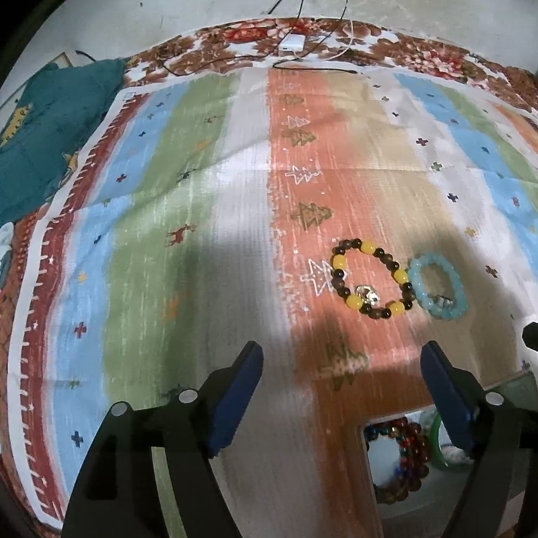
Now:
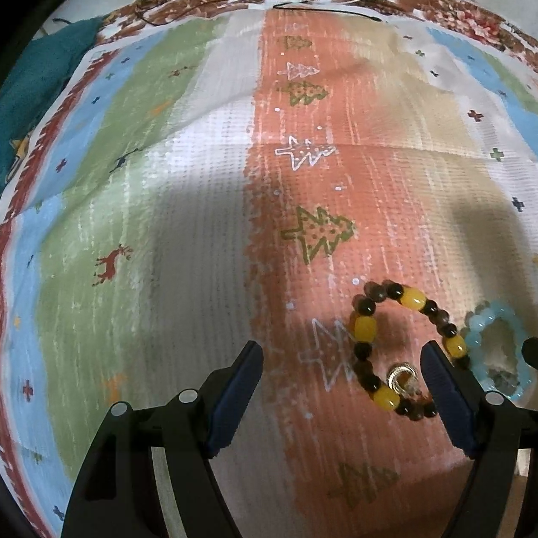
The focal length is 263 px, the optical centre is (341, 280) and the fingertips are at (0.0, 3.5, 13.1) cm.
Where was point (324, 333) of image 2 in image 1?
[316, 266]
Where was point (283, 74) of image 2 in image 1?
[285, 124]
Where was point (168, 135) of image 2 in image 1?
[217, 162]
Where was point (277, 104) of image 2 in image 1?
[284, 145]
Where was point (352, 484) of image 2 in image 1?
[336, 364]
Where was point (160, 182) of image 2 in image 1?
[213, 190]
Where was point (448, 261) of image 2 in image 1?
[392, 229]
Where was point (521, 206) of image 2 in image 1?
[455, 198]
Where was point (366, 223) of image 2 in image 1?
[339, 209]
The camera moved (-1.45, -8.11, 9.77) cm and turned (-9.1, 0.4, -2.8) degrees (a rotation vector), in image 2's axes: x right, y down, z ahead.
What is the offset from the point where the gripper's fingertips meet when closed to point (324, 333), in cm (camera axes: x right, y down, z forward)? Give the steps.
Same point in image 1: (316, 266)
Lens distortion: small
Without the rotation = (316, 266) rotated by (9.1, -0.4, 2.8) degrees = (315, 222)
Shift in y = 222 - 333 = -111 px
Pixels from centre = 222 - 280 = -58 px
Depth = (focal length · move down - pixels from centre · move ahead) / shift = (263 · (-8.11) - (-58) · 9.77) / (-111) = (-2132.93 - (-566.66)) / (-111) = -1566.27 / (-111) = 14.1 cm
Right of the camera = (x - centre x) · depth / focal length = (324 - 341) · 14.1 / 263 = -0.9 cm
Down from the camera = (y - centre y) · depth / focal length = (333 - 280) · 14.1 / 263 = 2.8 cm
From the fingertips = (right, down, depth) - fingertips = (-0.9, 2.8, 14.1) - (0.0, 3.5, 13.1) = (-0.9, -0.7, 1.0) cm
Between the fingers? maybe
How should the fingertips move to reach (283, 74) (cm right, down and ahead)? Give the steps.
Same point in image 1: (285, 124)
Lens distortion: too large to triangulate
Estimated depth ≈ 19.7 cm
Right of the camera ≈ -5.8 cm
Down from the camera ≈ -20.4 cm
From the fingertips = (right, down, depth) - fingertips = (-5.8, -20.4, 19.7) - (0.0, 3.5, 13.1) = (-5.8, -23.9, 6.6) cm
Between the fingers? no
